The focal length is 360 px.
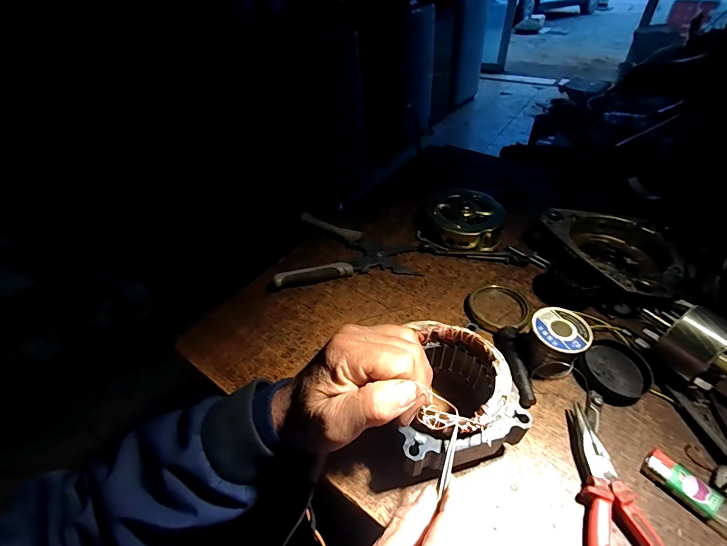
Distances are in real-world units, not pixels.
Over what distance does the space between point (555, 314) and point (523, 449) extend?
0.129 m

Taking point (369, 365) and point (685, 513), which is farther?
point (685, 513)

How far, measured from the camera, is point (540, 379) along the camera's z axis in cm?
35.8

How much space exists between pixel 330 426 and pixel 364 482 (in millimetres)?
106

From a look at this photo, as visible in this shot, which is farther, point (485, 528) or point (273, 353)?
point (273, 353)

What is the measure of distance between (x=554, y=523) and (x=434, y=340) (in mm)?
161

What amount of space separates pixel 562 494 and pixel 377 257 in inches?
12.15

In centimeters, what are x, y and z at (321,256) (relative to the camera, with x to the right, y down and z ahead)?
(-5.7, -2.3, 49.4)

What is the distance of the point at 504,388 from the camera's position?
0.889 feet

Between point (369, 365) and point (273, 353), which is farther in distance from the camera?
point (273, 353)

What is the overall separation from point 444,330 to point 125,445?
0.281 metres

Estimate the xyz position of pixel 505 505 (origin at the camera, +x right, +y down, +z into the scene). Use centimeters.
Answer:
(11.1, 18.2, 28.1)

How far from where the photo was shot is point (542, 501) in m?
0.285

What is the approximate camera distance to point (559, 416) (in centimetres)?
32.9

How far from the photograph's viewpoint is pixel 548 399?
34.2 centimetres

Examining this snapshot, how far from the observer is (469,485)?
0.955 feet

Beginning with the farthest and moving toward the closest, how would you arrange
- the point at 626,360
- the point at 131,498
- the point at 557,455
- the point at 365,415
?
the point at 626,360, the point at 557,455, the point at 131,498, the point at 365,415

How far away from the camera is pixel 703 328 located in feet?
1.035

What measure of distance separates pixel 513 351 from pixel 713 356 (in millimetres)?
158

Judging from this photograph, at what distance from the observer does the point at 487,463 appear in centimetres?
30.4

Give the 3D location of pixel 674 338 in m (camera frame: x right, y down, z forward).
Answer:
(0.284, 0.060, 0.329)

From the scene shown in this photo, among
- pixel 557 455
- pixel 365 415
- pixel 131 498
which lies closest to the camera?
pixel 365 415

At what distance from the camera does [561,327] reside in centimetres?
34.4
